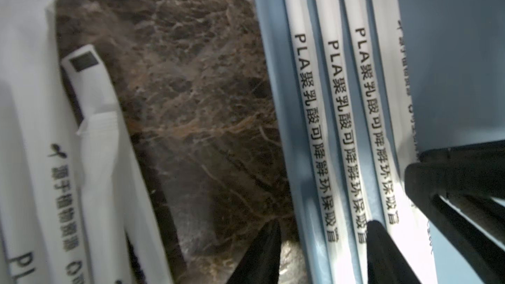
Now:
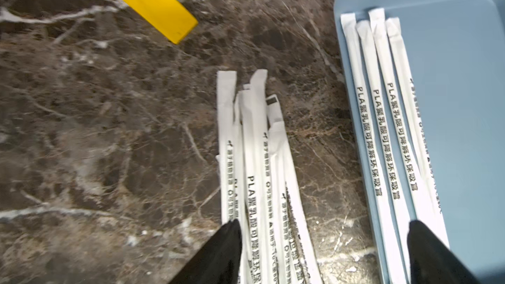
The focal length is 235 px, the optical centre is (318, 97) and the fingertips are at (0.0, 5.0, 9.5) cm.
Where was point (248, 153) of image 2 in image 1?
[5, 204]
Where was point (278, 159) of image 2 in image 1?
[102, 203]
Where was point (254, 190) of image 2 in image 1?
out of view
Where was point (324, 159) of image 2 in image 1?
[227, 181]
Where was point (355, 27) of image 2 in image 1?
out of view
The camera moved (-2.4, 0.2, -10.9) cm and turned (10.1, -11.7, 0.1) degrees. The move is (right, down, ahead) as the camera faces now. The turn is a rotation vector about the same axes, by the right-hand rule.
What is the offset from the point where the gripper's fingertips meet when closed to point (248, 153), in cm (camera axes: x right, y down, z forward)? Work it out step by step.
Match in image 1: (5, 204)
Lens distortion: small
Without the rotation = (5, 204) rotated by (-10.1, 11.7, -0.1) degrees = (92, 229)
Shift in x = 92 − 248 = -156 px
Pixels from centre = 92 − 318 = -226 px
Depth = (focal length × move right − pixels from centre × move ahead) / shift = (235 × (-2.4) − (-226) × (-10.9)) / (-156) = (-564 − 2463.4) / (-156) = -3027.4 / (-156) = 19.4 cm
Right of the camera ≈ -5.8 cm
Down from the camera ≈ 4.3 cm
Offset = (right, down, depth) − fingertips = (-5.8, 4.3, 19.4) − (0.0, 5.0, 9.5) = (-5.8, -0.7, 9.9) cm
Between the fingers? no
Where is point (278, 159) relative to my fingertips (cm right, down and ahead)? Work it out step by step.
Match in image 1: (102, 203)
Lens distortion: small
Without the rotation = (102, 203) rotated by (-10.1, 11.7, -0.1) degrees = (163, 237)
Shift in x = 163 − 278 = -115 px
Pixels from centre = 163 − 318 = -155 px
Depth = (focal length × move right − pixels from centre × move ahead) / shift = (235 × (-2.4) − (-155) × (-10.9)) / (-115) = (-564 − 1689.5) / (-115) = -2253.5 / (-115) = 19.6 cm
Right of the camera ≈ -3.4 cm
Down from the camera ≈ 4.8 cm
Offset = (right, down, depth) − fingertips = (-3.4, 4.8, 19.6) − (0.0, 5.0, 9.5) = (-3.4, -0.2, 10.1) cm
Between the fingers? no
